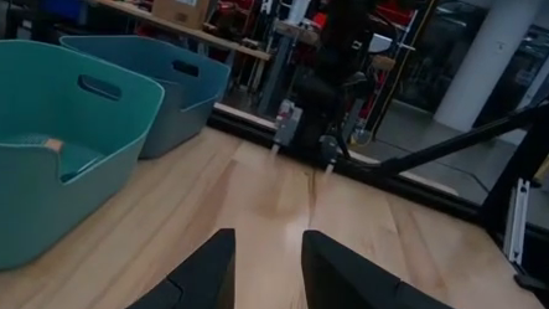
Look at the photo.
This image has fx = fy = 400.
Operator: is the spot at (196, 63) further away than 200 cm from cam
Answer yes or no.
Robot: No.
Operator: How long would a straight line from the spot at (303, 201) to the spot at (493, 22) be?
Robot: Around 564.1 cm.
Operator: How long would a straight line from the spot at (196, 63) to the spot at (361, 261) be?
Robot: Around 70.0 cm.
Operator: Which has the larger distance to the camera, the spot at (493, 22) or the spot at (327, 25)?
Robot: The spot at (493, 22).
Operator: Please give distance of the spot at (514, 125) from the spot at (74, 184).
Robot: Around 70.3 cm.
